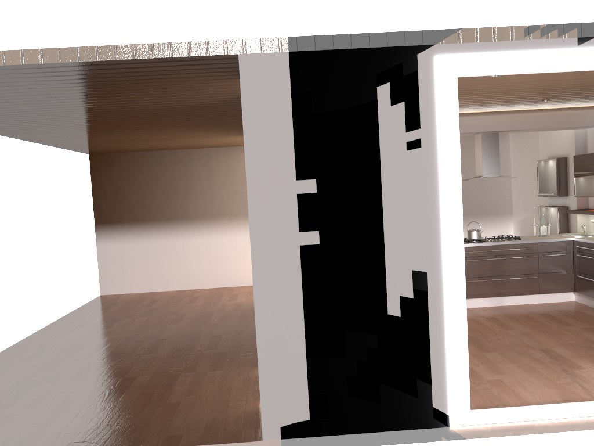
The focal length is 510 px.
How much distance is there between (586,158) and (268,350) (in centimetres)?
574

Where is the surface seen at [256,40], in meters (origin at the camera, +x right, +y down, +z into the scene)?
(-0.28, -1.24, 3.49)

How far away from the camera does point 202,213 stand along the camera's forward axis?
9.90 metres

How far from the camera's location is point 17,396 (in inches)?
189

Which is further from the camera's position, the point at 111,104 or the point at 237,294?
the point at 237,294

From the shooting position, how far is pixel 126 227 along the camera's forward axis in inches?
388

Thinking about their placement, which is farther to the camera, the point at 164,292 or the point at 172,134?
the point at 164,292

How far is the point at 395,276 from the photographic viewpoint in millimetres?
3618

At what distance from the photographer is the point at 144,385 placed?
4896 millimetres

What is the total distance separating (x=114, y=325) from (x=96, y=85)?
425 centimetres

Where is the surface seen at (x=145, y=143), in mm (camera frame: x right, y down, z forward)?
(-2503, -1312, 8521)

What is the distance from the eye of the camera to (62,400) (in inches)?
182

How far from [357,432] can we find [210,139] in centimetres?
582

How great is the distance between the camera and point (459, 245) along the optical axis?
12.0 ft

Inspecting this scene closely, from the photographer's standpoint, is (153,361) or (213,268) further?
(213,268)

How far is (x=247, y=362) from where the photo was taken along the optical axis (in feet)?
17.7

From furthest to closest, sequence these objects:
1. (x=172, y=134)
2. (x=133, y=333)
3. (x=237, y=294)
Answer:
(x=237, y=294) → (x=172, y=134) → (x=133, y=333)

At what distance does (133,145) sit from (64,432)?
5.61 m

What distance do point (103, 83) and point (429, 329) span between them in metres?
3.16

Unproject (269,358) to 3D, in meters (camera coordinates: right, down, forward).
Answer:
(-0.19, 0.95, 3.62)

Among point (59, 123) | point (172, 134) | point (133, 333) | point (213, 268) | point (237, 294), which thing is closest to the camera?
point (59, 123)

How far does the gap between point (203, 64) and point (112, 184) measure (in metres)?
6.74

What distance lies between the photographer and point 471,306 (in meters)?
7.18
